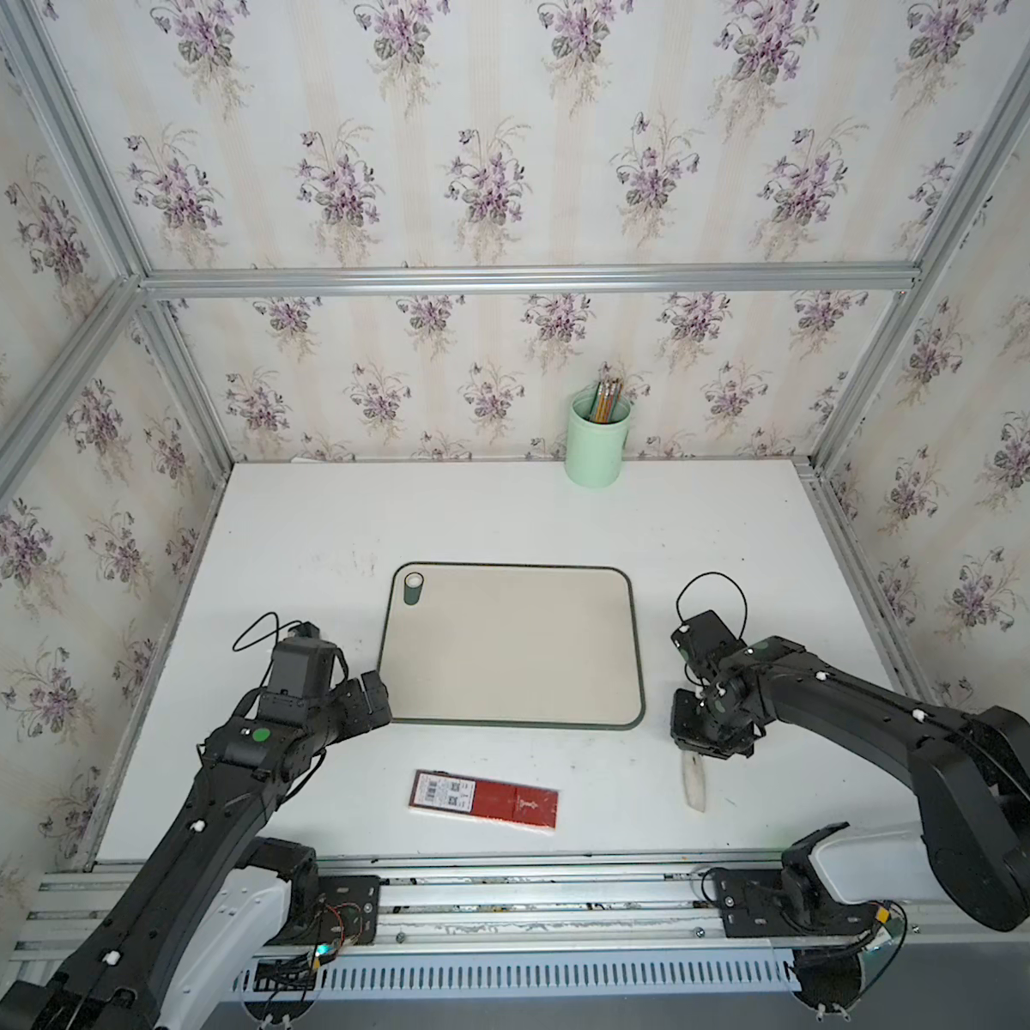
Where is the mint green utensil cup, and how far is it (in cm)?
(595, 450), 114.0 cm
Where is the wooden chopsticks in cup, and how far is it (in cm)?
(607, 392), 110.6 cm
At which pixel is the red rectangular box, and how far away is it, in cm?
(513, 802), 81.2 cm
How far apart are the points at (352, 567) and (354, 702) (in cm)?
36.4
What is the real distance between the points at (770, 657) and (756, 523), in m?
0.546
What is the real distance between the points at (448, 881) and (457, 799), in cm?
9.3
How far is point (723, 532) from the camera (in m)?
1.127
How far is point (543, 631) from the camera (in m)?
0.983
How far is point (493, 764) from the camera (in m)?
0.862
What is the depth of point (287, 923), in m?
0.637
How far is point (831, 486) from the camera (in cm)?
126.3
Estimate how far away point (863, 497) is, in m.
1.170
